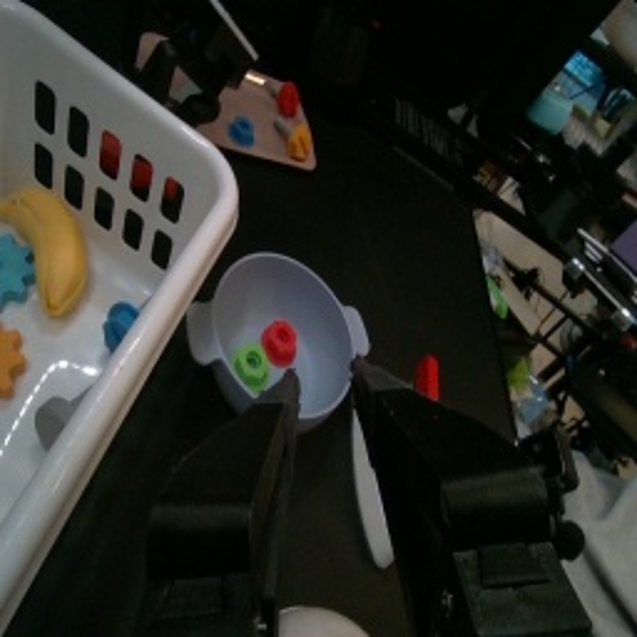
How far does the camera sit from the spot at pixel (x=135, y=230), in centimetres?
31.6
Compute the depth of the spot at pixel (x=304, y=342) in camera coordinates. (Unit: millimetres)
354
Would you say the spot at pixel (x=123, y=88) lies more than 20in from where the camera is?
nope
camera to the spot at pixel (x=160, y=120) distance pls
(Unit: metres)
0.250
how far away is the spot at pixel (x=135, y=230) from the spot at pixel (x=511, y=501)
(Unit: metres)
0.321
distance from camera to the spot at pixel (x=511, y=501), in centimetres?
6.2
